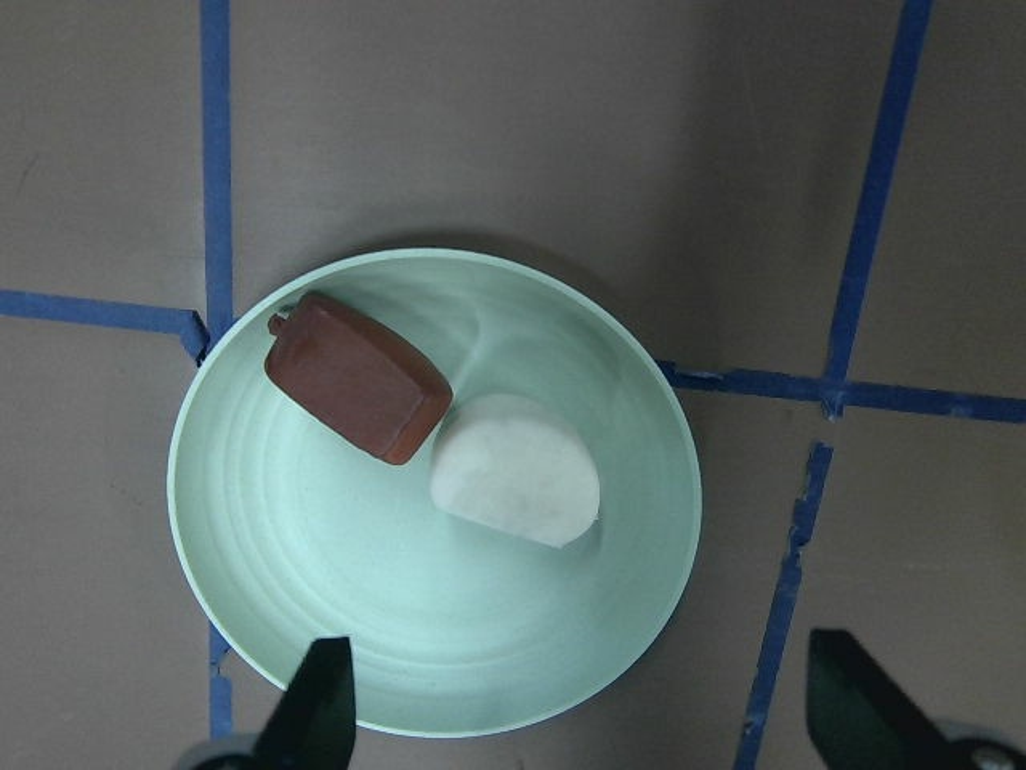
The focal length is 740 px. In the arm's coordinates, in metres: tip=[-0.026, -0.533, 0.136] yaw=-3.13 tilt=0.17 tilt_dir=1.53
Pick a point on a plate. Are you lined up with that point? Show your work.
Plate: pixel (483, 629)
Where the gripper would land: (555, 473)
Error right in the picture ≈ -0.029 m
Error up in the picture ≈ -0.086 m
Picture right, in the arm's axes = (cos(yaw), sin(yaw)) = (cos(-3.13), sin(-3.13)) = (-1.000, -0.012)
Picture up, in the arm's axes = (-sin(yaw), cos(yaw)) = (0.012, -1.000)
Move = error right × picture right + error up × picture up = -0.029 × (-1.000, -0.012) + (-0.086) × (0.012, -1.000) = (0.028, 0.086) m
Target = tip + move = (-0.026, -0.533) + (0.028, 0.086) = (0.002, -0.447) m
Distance to move = √(0.028² + 0.086²) = 0.090 m
Lined up (within 0.02 m)? 0.090 ≥ 0.02, so no
